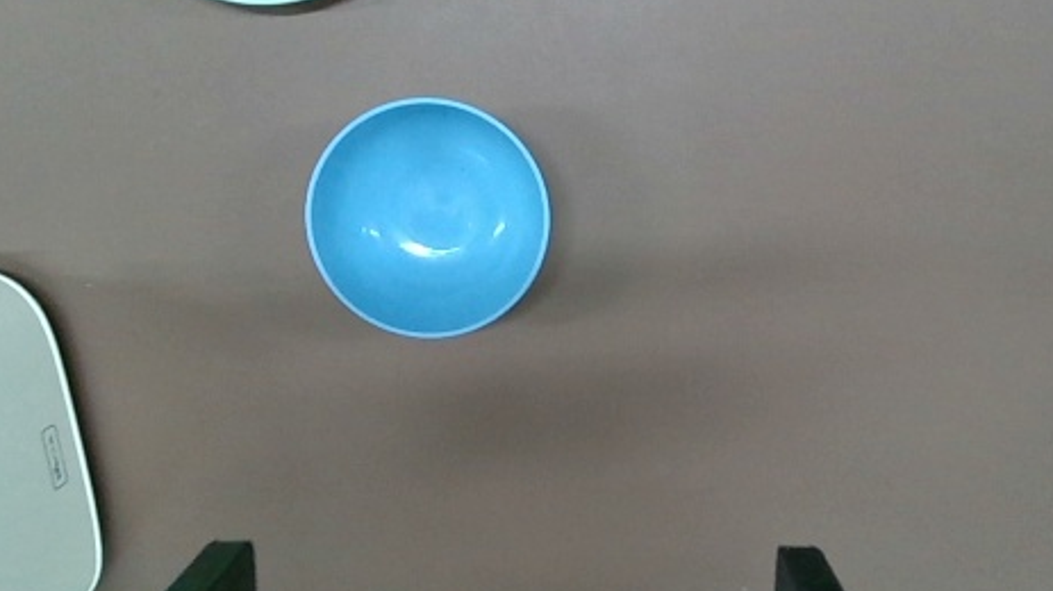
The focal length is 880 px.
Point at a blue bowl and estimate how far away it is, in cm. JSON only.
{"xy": [424, 198], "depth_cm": 52.3}
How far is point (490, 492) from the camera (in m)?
0.57
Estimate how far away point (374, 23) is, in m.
0.52
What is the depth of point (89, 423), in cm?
55.6
